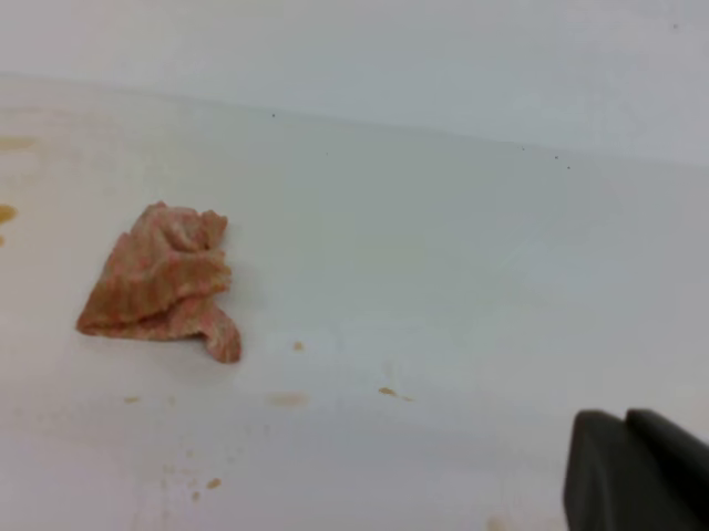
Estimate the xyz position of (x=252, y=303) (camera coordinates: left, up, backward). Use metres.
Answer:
(0.053, -0.011, -0.393)

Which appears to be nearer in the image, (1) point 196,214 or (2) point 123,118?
(1) point 196,214

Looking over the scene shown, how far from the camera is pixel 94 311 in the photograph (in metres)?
0.347

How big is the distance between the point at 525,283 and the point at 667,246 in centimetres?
14.9

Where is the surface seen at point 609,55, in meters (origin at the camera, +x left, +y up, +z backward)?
(-0.228, 0.196, -0.580)

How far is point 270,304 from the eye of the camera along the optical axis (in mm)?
394

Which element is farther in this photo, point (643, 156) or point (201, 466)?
point (643, 156)

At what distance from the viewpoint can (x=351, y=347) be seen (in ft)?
1.223

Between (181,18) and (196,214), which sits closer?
(196,214)

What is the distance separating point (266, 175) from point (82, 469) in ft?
0.959

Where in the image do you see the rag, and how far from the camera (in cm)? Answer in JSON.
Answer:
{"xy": [164, 283], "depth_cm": 35.5}

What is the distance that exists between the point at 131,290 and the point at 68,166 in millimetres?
199

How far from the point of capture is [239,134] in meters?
0.575

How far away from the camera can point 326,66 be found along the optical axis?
59.7 centimetres

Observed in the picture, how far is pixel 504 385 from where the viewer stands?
0.366 m

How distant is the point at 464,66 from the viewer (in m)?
0.590

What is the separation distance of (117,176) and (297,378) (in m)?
0.243

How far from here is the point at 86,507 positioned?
273 mm
